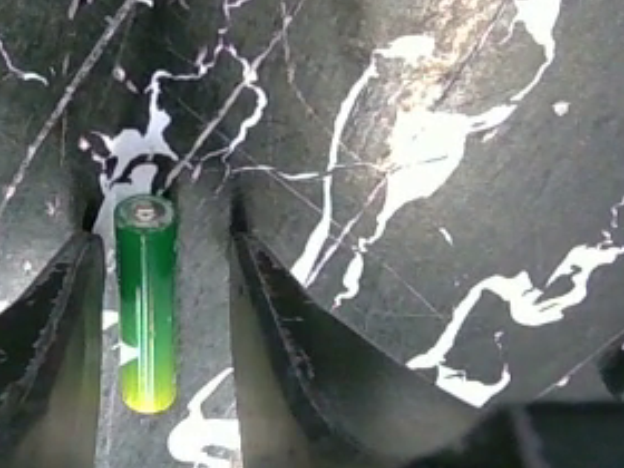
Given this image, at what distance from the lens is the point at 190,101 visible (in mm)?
134

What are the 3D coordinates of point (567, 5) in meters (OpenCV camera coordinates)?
(0.038, -0.035, 0.136)

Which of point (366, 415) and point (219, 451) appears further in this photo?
point (219, 451)

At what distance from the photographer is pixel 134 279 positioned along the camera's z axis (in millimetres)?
144

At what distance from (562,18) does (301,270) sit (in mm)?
60

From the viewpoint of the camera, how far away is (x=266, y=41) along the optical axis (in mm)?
130

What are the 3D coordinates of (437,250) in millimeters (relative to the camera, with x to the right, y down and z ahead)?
(22, 3, 162)

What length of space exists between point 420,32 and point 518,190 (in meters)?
0.037

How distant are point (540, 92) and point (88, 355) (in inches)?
3.25

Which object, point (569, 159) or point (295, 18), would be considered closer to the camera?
point (295, 18)

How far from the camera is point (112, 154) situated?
138 millimetres

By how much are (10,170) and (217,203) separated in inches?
1.37

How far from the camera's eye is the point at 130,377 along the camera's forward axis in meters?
0.158

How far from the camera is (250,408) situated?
11.5 centimetres

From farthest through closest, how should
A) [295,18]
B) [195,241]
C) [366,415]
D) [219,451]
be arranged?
[219,451] > [195,241] > [295,18] > [366,415]

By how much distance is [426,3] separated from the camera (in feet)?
0.431

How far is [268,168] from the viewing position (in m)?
0.145

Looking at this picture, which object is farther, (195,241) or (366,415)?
(195,241)

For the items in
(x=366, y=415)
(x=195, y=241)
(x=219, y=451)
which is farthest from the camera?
(x=219, y=451)

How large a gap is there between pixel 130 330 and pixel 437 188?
5.8 centimetres

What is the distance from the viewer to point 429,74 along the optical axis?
0.139 m

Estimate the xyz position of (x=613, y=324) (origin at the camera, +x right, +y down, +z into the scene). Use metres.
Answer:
(0.058, 0.017, 0.182)

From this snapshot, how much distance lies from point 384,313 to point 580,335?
0.134 feet
